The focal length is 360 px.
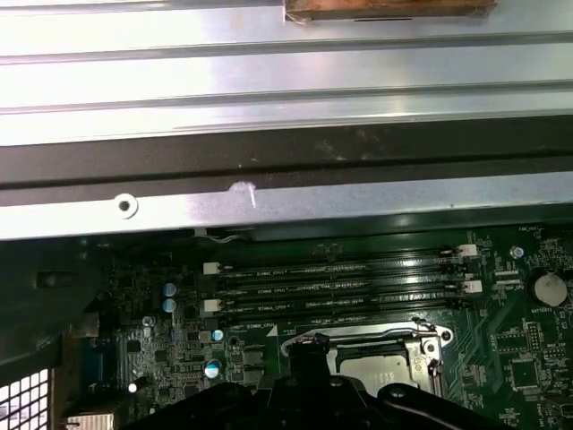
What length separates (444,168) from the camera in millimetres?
73

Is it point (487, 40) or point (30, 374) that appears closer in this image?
point (30, 374)

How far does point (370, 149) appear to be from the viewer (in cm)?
7.1

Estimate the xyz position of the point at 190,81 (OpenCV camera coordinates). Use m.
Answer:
(-0.067, -0.097, 0.248)

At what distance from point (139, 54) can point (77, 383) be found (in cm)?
21.5

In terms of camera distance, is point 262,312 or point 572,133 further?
point 262,312

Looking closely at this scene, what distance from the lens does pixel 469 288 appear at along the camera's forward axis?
201mm

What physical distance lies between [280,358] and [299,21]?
0.234 meters

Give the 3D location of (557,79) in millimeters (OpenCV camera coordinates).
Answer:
(200, -104, 258)

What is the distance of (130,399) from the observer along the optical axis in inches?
7.88

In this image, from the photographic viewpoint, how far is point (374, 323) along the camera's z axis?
212 mm

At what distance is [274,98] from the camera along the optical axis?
251mm

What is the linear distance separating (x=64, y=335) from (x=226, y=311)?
85 mm

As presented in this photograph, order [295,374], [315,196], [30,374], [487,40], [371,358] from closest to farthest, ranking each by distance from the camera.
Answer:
[315,196] → [295,374] → [30,374] → [371,358] → [487,40]

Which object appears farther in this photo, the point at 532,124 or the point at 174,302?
the point at 174,302

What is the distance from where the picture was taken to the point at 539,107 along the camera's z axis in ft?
0.832

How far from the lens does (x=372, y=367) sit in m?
0.202

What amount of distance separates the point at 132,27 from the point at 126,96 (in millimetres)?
52

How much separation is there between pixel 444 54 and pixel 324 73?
0.092 meters

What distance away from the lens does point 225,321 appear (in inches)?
7.85

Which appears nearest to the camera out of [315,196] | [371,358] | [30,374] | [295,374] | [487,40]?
[315,196]

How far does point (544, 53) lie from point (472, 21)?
2.30 inches

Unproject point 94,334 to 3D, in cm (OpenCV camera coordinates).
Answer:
(-10.0, 6.0, 18.5)
